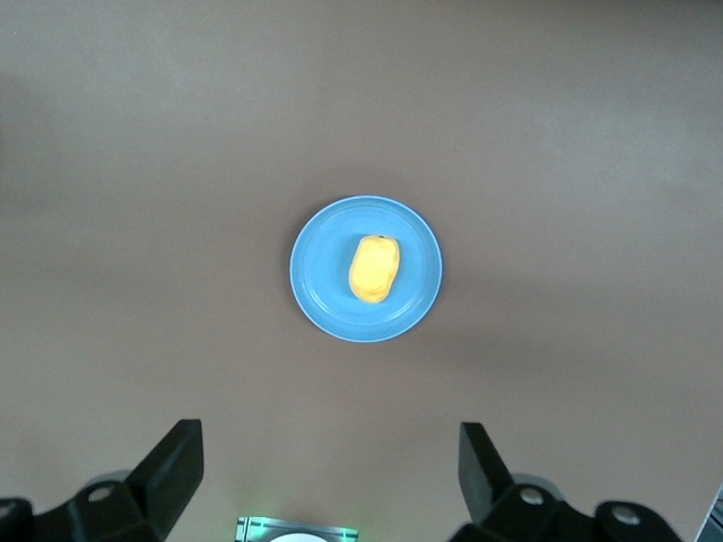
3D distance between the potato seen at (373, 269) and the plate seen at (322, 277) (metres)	0.078
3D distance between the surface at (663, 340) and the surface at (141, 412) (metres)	0.773
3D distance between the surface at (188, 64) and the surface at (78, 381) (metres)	0.461
